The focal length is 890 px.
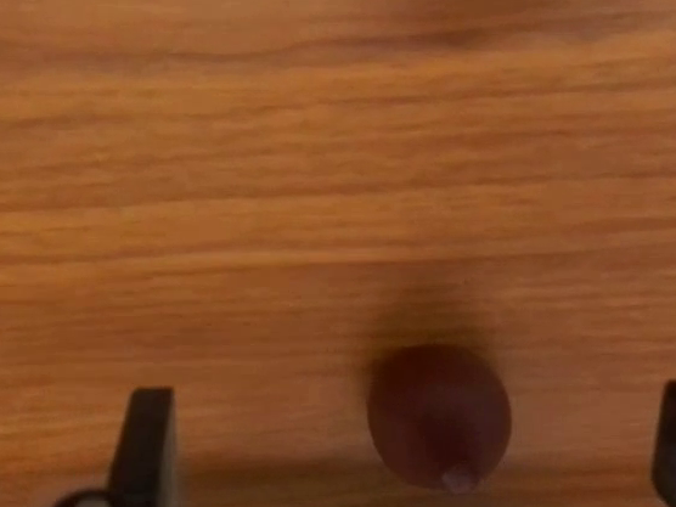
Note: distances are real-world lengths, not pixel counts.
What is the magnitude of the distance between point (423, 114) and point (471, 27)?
0.067 ft

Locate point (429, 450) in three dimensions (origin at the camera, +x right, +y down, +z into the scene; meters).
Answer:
(0.019, 0.042, 0.188)

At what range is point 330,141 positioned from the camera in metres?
0.20

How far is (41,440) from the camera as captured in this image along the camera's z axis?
0.22 m

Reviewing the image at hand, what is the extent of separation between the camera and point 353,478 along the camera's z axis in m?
0.23

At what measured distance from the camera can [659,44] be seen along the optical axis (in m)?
0.20

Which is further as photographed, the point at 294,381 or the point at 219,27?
the point at 294,381

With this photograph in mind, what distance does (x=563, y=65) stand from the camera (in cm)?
20.0

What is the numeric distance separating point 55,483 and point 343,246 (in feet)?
0.32

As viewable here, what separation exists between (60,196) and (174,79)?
38mm

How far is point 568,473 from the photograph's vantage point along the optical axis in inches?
8.86

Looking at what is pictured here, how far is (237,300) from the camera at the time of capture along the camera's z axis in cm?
21.2

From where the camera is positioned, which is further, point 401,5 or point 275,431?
point 275,431

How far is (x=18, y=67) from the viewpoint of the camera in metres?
0.20

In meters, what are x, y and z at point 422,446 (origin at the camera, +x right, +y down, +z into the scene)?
(0.018, 0.041, 0.189)

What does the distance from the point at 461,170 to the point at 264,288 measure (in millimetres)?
53

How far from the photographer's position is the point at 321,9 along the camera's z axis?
196 millimetres

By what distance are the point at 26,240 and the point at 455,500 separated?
0.409 ft

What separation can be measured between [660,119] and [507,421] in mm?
74

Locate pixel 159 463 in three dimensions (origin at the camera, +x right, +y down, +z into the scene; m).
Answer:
(-0.026, 0.031, 0.128)
